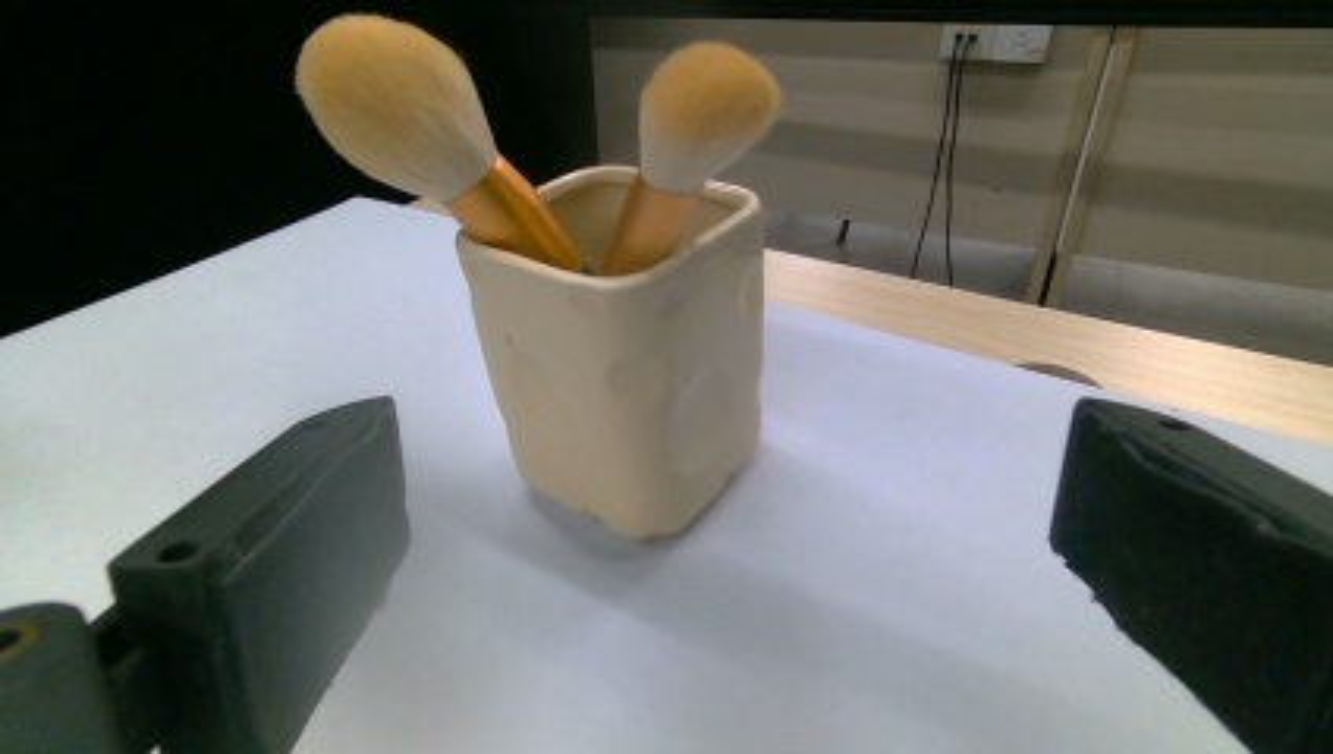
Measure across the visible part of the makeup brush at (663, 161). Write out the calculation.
Actual size: about 5.7 cm
Edges: (616, 223), (746, 54)
Apparent size = sqrt((746 - 616)^2 + (223 - 54)^2) = 213 px
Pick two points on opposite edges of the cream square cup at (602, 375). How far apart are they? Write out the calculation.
Actual size: about 9.5 cm
Edges: (497, 397), (762, 344)
Apparent size = sqrt((762 - 497)^2 + (397 - 344)^2) = 270 px
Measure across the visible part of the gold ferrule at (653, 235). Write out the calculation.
Actual size: about 1.8 cm
Edges: (617, 223), (676, 243)
Apparent size = sqrt((676 - 617)^2 + (243 - 223)^2) = 62 px
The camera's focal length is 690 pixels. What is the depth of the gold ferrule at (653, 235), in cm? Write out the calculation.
Depth = focal length * actual size / apparent size = 690 * 1.8 / 62 = 20.0 cm
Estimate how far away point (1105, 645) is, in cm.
20.2
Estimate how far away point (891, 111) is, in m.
1.319
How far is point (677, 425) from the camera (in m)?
0.218
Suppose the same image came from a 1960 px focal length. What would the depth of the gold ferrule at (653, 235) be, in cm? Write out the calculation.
Depth = focal length * actual size / apparent size = 1960 * 1.8 / 62 = 56.9 cm
